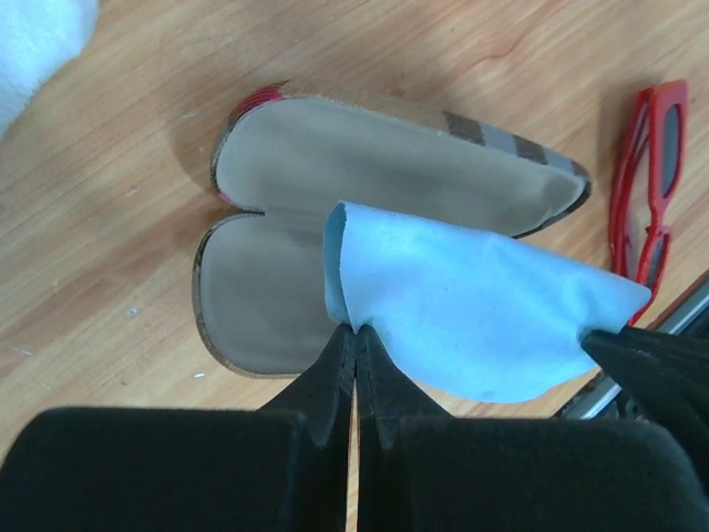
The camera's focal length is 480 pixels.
I'd like the distance from the camera to the spot at (x=653, y=388).
A: 18cm
B: 29cm
-> A
How far away from the viewer does the spot at (x=221, y=323) sit?
A: 18cm
B: 11cm
C: 6cm
D: 30cm
-> A
What distance separates the spot at (x=28, y=108) from the spot at (x=653, y=388)?
A: 13cm
B: 7cm
C: 4cm
D: 23cm
-> D
